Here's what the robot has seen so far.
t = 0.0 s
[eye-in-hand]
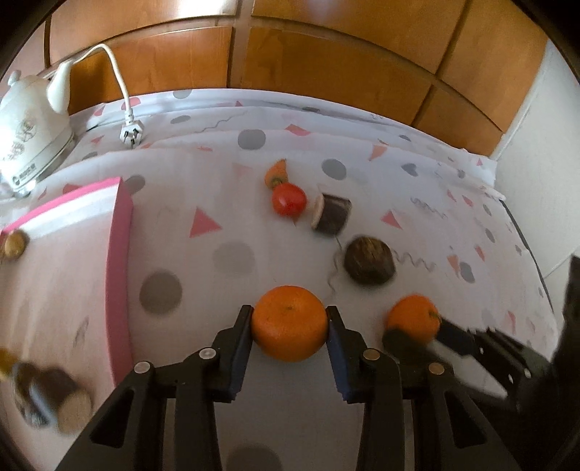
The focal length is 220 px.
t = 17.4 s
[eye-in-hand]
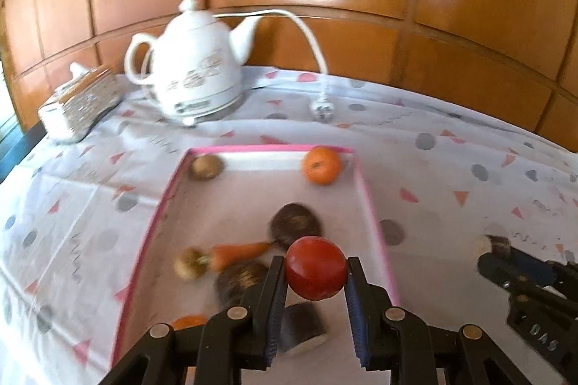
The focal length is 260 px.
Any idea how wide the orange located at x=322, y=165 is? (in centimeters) 4.2
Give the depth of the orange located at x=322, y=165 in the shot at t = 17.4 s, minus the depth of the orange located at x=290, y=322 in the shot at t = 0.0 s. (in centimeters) 15.3
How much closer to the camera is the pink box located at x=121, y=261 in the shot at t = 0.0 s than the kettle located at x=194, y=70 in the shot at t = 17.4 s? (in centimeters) 18.9
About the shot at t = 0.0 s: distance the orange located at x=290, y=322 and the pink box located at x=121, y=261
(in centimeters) 11.4
